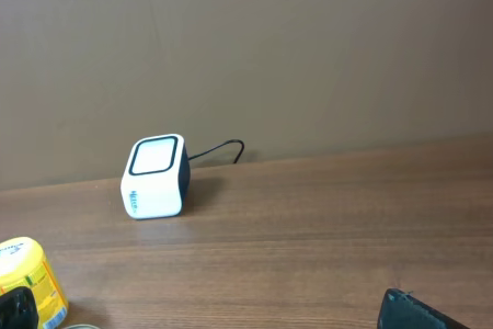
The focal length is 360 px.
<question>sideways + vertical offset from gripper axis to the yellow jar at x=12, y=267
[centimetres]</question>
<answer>left by 18.4, then down by 14.4</answer>
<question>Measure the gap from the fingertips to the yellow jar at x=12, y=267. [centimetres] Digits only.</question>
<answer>30.1</answer>
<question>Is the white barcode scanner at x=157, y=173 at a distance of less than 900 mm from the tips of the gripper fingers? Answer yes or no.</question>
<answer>yes</answer>
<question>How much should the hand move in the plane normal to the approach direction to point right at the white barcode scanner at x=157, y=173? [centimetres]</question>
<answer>left by 7.7, then down by 14.4</answer>
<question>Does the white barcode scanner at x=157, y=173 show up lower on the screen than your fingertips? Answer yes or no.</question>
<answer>no</answer>
